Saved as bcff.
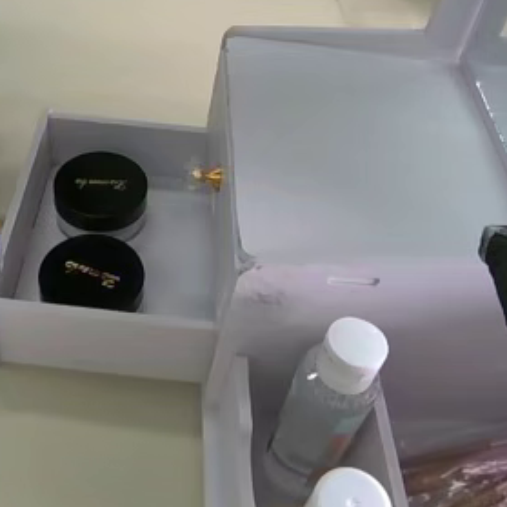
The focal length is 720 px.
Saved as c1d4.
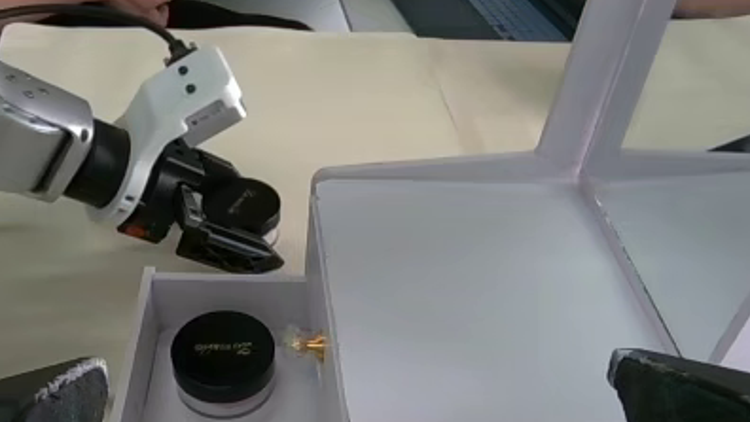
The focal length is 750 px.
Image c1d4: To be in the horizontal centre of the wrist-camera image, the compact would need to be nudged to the right.
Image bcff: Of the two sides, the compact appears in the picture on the left.
